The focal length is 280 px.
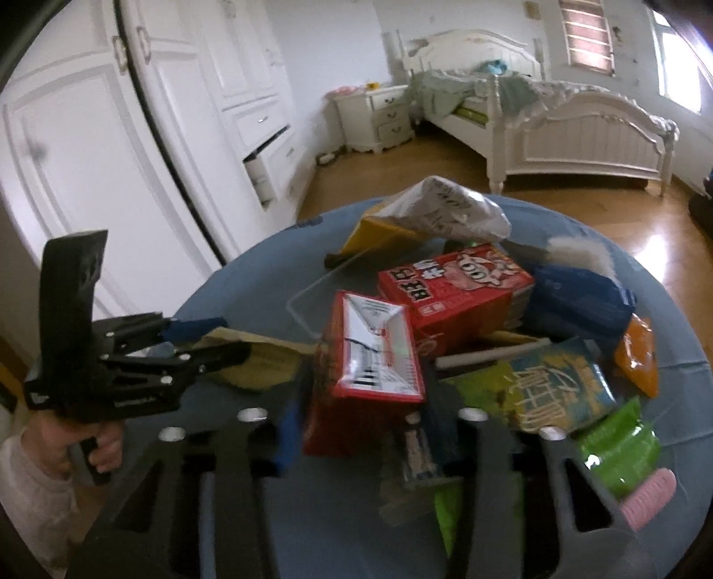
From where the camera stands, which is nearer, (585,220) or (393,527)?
(393,527)

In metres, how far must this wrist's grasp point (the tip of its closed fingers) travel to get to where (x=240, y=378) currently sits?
0.09

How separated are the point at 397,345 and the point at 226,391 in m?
0.14

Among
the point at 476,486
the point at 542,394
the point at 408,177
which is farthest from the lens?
the point at 408,177

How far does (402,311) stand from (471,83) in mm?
1964

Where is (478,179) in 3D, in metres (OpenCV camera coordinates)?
(0.775, -0.759, 1.555)

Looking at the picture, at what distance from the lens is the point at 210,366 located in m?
0.15

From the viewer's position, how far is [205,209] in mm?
626

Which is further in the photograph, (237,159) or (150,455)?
(237,159)

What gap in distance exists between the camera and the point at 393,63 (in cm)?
222.4

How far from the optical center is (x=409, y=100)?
2.19 meters

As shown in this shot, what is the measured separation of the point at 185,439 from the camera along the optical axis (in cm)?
6.3

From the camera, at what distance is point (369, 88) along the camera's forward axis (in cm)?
193.5

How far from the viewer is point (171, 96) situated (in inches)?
17.41

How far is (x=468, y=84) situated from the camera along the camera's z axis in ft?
4.35

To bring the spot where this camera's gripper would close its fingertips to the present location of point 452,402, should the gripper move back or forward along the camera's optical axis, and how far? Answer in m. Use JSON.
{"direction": "back", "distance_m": 0.043}

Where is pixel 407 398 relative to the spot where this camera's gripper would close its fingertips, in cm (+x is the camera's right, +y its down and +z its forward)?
(1.6, -0.1, -3.8)

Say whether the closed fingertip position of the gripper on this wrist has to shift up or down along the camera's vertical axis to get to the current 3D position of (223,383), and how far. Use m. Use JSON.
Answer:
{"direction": "down", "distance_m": 0.031}

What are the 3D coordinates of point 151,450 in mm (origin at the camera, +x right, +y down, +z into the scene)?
(-61, 45, 54)

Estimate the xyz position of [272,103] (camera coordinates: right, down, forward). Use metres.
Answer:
(-0.494, -1.109, 1.247)

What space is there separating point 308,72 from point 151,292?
243.4 cm

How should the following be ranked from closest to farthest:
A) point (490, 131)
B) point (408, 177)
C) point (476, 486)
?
point (476, 486), point (490, 131), point (408, 177)

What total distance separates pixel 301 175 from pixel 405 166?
779 mm

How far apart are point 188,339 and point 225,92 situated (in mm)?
1066

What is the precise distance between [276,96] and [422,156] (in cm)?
125.2

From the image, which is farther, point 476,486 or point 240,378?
point 240,378

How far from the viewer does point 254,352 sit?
0.17 metres
